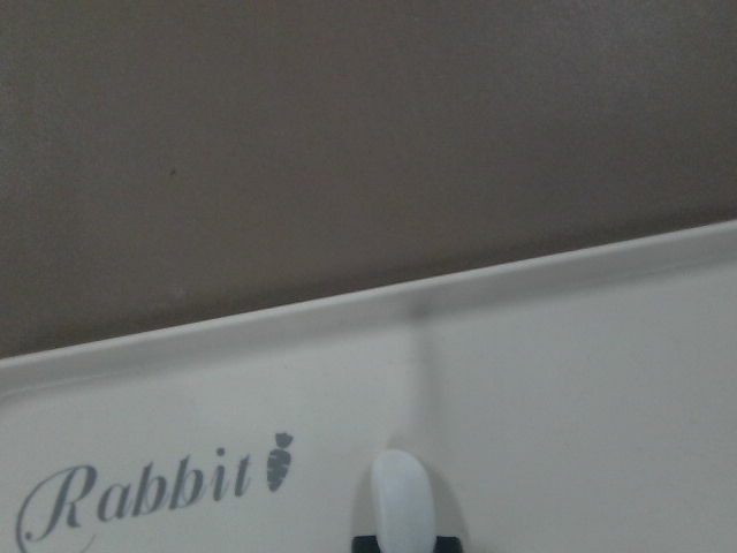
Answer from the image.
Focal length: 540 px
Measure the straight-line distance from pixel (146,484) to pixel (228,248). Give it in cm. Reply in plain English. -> approx 8 cm
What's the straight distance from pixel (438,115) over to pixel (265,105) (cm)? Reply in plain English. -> It's about 6 cm.
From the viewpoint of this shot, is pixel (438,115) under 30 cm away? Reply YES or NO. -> YES.
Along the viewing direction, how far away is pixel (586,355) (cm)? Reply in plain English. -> Looks like 17 cm.
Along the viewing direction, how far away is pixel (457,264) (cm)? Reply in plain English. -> 18 cm from the camera.
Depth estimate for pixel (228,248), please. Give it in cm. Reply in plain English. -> About 18 cm.
